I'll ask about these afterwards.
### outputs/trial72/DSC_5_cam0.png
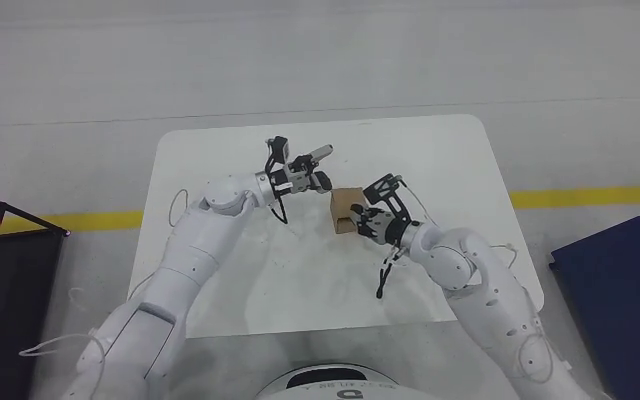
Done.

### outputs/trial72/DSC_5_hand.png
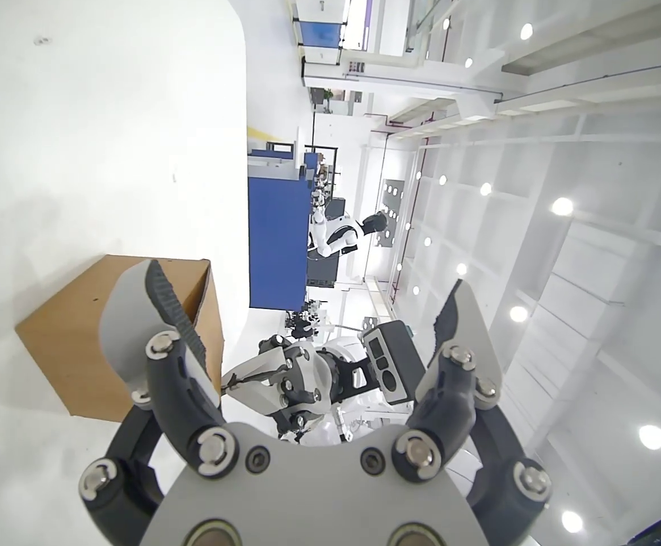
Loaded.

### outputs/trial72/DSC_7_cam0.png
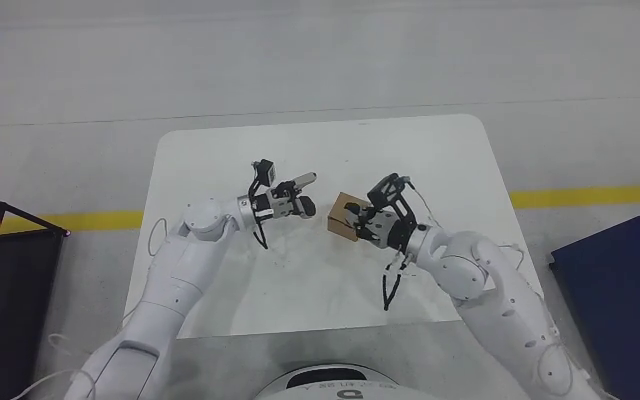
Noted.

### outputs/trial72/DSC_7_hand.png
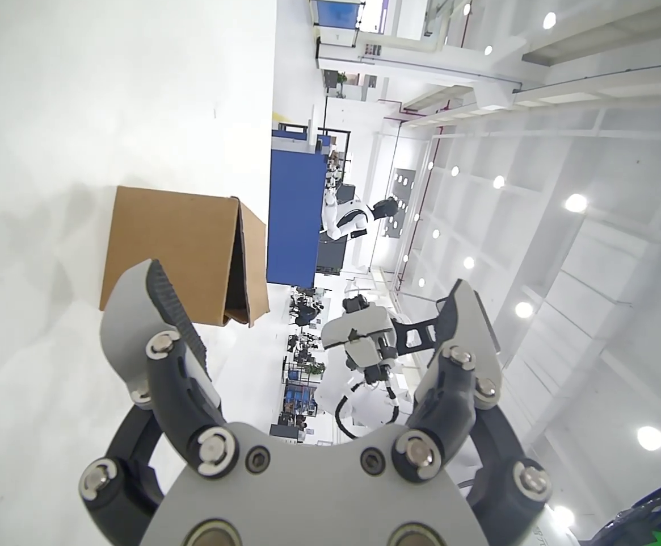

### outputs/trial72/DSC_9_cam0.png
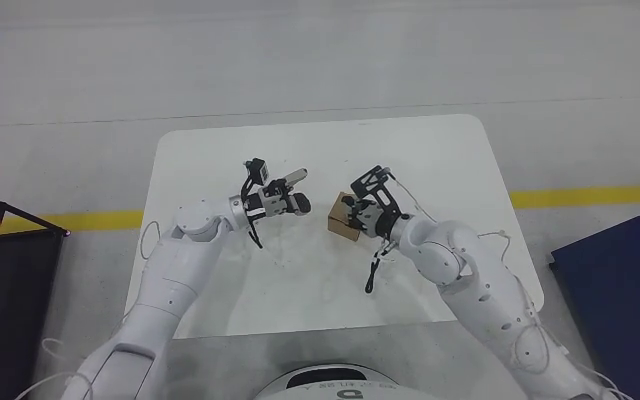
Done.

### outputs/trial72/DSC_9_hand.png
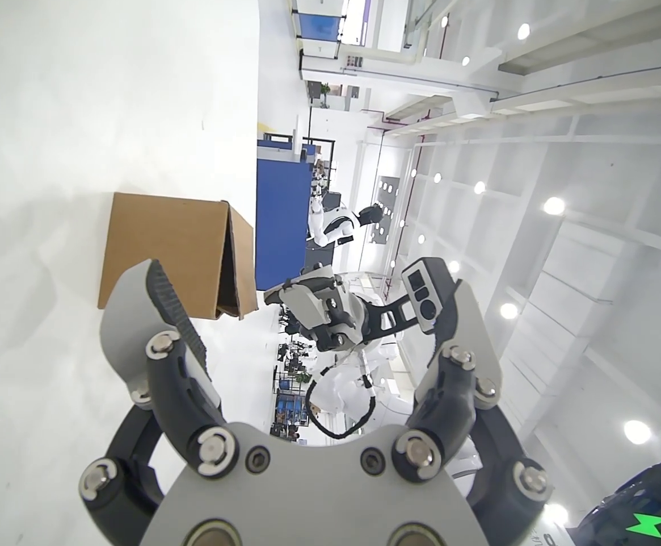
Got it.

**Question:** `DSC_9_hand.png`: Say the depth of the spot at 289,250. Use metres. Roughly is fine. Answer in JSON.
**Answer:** {"result_m": 1.2}

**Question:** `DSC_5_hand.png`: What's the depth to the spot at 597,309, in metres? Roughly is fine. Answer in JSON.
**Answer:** {"result_m": 3.8}

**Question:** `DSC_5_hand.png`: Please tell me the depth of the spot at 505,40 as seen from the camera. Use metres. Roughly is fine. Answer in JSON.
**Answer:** {"result_m": 4.4}

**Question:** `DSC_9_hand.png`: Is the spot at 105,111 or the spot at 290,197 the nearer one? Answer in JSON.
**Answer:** {"result": "spot at 105,111"}

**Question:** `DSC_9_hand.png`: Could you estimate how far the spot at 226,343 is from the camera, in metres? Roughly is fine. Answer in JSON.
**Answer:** {"result_m": 0.5}

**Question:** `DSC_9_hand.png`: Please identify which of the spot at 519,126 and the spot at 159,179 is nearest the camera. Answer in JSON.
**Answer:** {"result": "spot at 159,179"}

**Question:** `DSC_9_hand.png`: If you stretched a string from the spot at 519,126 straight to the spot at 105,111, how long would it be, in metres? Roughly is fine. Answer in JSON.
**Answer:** {"result_m": 6.5}

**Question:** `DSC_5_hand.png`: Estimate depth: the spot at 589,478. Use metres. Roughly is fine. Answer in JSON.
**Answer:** {"result_m": 3.5}

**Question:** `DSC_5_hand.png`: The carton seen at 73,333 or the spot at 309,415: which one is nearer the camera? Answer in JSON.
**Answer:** {"result": "carton seen at 73,333"}

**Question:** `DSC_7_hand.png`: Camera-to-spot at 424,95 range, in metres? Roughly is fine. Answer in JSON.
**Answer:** {"result_m": 6.5}

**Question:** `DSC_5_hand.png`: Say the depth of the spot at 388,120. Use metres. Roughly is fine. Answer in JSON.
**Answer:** {"result_m": 7.0}

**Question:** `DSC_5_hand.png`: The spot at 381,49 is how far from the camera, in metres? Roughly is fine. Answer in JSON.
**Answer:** {"result_m": 5.3}

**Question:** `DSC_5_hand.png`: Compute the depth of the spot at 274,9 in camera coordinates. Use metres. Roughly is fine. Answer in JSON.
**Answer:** {"result_m": 3.3}

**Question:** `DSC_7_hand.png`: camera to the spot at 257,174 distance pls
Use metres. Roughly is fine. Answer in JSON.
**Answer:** {"result_m": 0.5}

